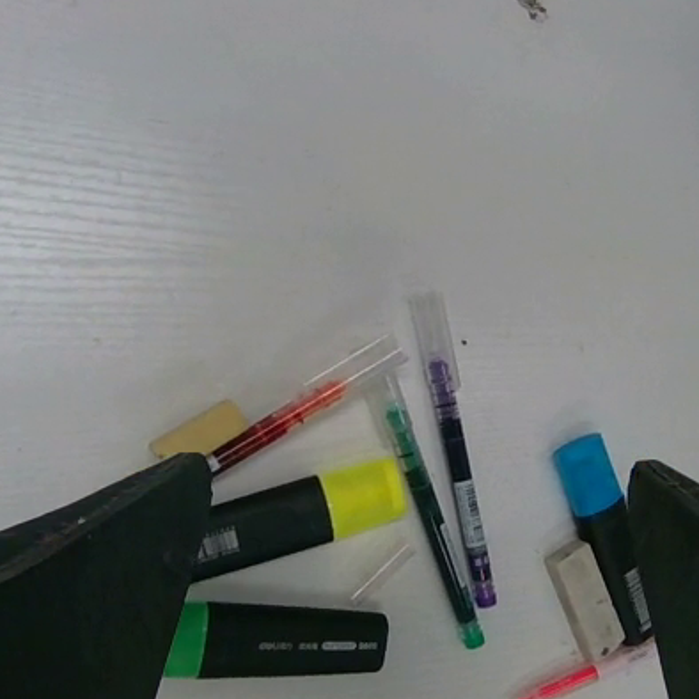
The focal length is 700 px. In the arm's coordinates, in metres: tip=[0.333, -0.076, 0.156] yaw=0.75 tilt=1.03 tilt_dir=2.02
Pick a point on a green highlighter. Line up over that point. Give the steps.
Green highlighter: at (274, 639)
Going straight down, the gripper lands at: (273, 459)
Gap right in the image ≈ -0.001 m
Gap up in the image ≈ -0.067 m
Image right, in the arm's axes = (cos(yaw), sin(yaw)) = (cos(0.75), sin(0.75)) = (0.732, 0.682)
Image up, in the arm's axes = (-sin(yaw), cos(yaw)) = (-0.682, 0.732)
Move = gap right · image right + gap up · image up = -0.001 · (0.732, 0.682) + (-0.067) · (-0.682, 0.732) = (0.045, -0.050) m
New position = tip + move = (0.333, -0.076) + (0.045, -0.050) = (0.378, -0.126) m
Length of the move = √(0.045² + (-0.050)²) = 0.067 m
Already lined up (within 0.02 m)? 0.067 ≥ 0.02, so no
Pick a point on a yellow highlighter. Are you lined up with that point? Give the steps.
Yellow highlighter: at (295, 510)
Going straight down, the gripper lands at: (273, 459)
Gap right in the image ≈ 0.006 m
Gap up in the image ≈ -0.019 m
Image right, in the arm's axes = (cos(yaw), sin(yaw)) = (cos(0.75), sin(0.75)) = (0.732, 0.682)
Image up, in the arm's axes = (-sin(yaw), cos(yaw)) = (-0.682, 0.732)
Move = gap right · image right + gap up · image up = 0.006 · (0.732, 0.682) + (-0.019) · (-0.682, 0.732) = (0.017, -0.010) m
New position = tip + move = (0.333, -0.076) + (0.017, -0.010) = (0.350, -0.086) m
Length of the move = √(0.017² + (-0.010)²) = 0.01972 m
Lined up (within 0.02 m)? 0.01972 < 0.02, so yes
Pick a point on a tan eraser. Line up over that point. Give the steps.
Tan eraser: at (201, 428)
Going straight down, the gripper lands at: (273, 459)
Gap right in the image ≈ -0.029 m
Gap up in the image ≈ 0.011 m
Image right, in the arm's axes = (cos(yaw), sin(yaw)) = (cos(0.75), sin(0.75)) = (0.732, 0.682)
Image up, in the arm's axes = (-sin(yaw), cos(yaw)) = (-0.682, 0.732)
Move = gap right · image right + gap up · image up = -0.029 · (0.732, 0.682) + 0.011 · (-0.682, 0.732) = (-0.029, -0.012) m
New position = tip + move = (0.333, -0.076) + (-0.029, -0.012) = (0.304, -0.088) m
Length of the move = √((-0.029)² + (-0.012)²) = 0.031 m
Already lined up (within 0.02 m)? 0.031 ≥ 0.02, so no
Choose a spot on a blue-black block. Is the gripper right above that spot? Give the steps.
Blue-black block: at (604, 533)
Going straight down, the gripper lands at: (273, 459)
Gap right in the image ≈ 0.151 m
Gap up in the image ≈ -0.035 m
Image right, in the arm's axes = (cos(yaw), sin(yaw)) = (cos(0.75), sin(0.75)) = (0.732, 0.682)
Image up, in the arm's axes = (-sin(yaw), cos(yaw)) = (-0.682, 0.732)
Move = gap right · image right + gap up · image up = 0.151 · (0.732, 0.682) + (-0.035) · (-0.682, 0.732) = (0.134, 0.077) m
New position = tip + move = (0.333, -0.076) + (0.134, 0.077) = (0.467, 0.001) m
Length of the move = √(0.134² + 0.077²) = 0.155 m
Lined up (within 0.02 m)? 0.155 ≥ 0.02, so no
